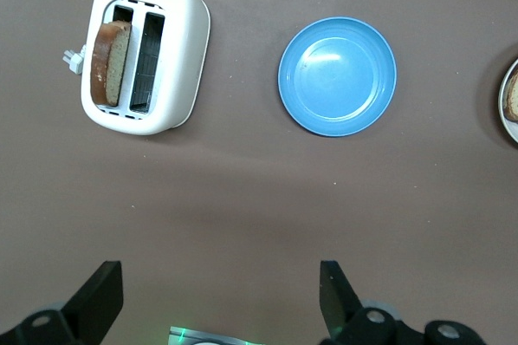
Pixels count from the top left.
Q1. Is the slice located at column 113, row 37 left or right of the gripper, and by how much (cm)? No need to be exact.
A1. Looks like 14 cm to the left.

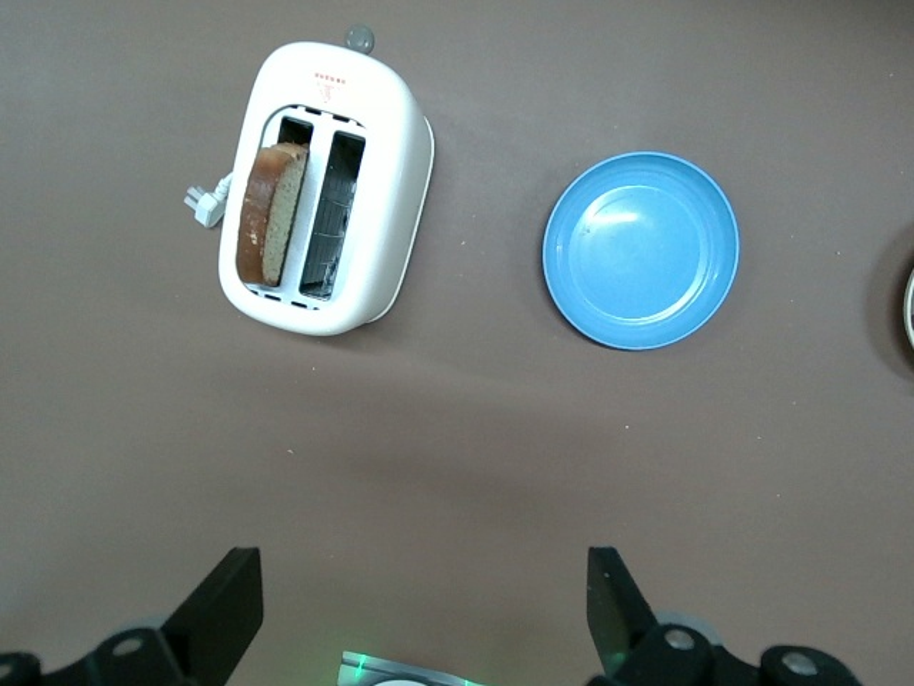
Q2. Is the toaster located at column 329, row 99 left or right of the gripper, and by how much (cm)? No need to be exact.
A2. Looks like 9 cm to the left.

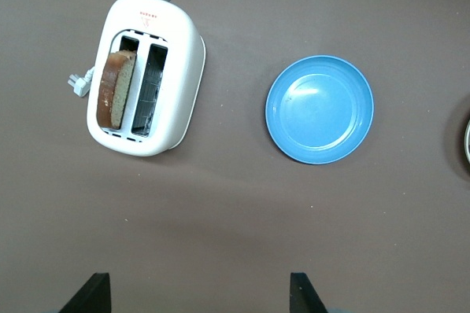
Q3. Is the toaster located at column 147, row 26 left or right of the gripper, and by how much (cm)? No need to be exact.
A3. Looks like 9 cm to the left.

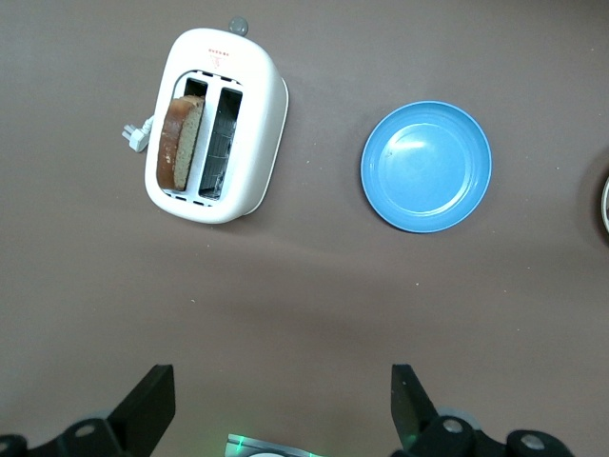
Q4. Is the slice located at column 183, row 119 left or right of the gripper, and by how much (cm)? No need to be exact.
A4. Looks like 12 cm to the left.

